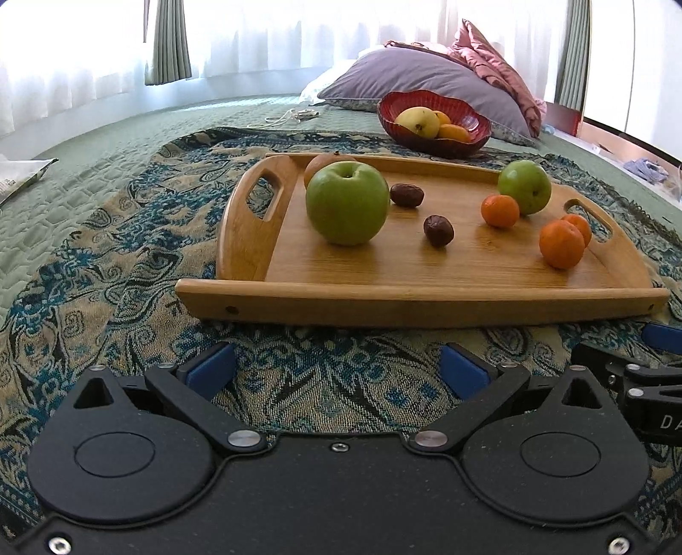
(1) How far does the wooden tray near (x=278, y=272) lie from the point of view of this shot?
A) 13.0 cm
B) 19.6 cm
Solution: B
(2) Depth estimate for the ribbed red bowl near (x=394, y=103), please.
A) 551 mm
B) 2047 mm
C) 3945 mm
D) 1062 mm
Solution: A
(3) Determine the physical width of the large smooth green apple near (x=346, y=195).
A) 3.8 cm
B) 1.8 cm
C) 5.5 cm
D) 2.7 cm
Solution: C
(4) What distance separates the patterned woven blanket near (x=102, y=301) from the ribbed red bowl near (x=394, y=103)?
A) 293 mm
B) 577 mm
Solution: B
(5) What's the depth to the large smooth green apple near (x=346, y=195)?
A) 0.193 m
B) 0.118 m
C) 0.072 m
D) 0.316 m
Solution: A
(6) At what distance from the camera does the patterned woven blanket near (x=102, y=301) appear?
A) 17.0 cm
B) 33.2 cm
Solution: A
